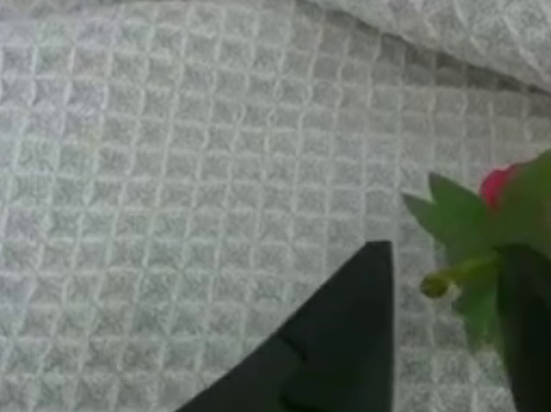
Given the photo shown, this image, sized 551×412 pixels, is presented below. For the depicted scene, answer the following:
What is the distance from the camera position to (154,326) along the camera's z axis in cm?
13.8

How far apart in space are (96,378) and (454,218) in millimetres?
70

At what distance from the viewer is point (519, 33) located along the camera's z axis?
0.421 feet

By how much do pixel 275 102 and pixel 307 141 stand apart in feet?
0.037

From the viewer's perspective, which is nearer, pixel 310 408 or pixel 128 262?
pixel 310 408

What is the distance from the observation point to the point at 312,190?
14.6 cm

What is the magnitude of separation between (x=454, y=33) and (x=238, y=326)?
0.070 metres

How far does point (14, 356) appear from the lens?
0.138 meters

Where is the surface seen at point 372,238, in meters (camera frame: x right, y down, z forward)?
(0.020, 0.006, 0.140)

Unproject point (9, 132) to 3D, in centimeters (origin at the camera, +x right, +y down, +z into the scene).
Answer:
(-5.3, -1.5, 15.1)

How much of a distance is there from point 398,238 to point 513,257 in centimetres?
4.5

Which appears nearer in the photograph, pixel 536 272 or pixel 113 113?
pixel 536 272

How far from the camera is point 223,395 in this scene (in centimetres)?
6.6

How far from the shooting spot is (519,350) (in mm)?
90

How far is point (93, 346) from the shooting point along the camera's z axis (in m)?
0.137

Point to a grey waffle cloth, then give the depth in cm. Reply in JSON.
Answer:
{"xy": [98, 136], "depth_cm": 15.1}

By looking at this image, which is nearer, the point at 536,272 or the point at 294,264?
the point at 536,272

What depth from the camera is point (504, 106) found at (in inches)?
5.90

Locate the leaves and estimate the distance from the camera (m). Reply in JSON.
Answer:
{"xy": [513, 216], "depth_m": 0.113}
